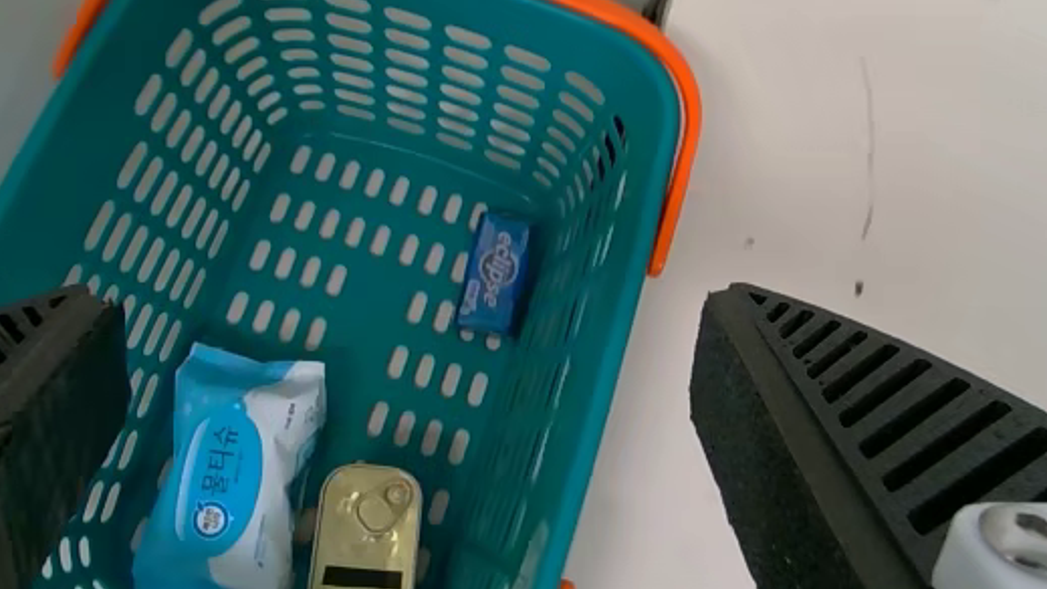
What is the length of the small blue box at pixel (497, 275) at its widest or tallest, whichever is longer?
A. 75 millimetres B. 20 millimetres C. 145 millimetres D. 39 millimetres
A. 75 millimetres
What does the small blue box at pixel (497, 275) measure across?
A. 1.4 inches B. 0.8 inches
A. 1.4 inches
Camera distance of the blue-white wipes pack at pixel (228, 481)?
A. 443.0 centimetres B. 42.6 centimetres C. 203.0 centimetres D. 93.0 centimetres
B. 42.6 centimetres
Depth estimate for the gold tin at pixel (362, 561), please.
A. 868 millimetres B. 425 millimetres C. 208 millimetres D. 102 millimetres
B. 425 millimetres
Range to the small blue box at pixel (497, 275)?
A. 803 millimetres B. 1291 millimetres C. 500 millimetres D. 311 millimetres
C. 500 millimetres
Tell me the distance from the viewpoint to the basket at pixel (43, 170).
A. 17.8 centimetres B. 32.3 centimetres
B. 32.3 centimetres
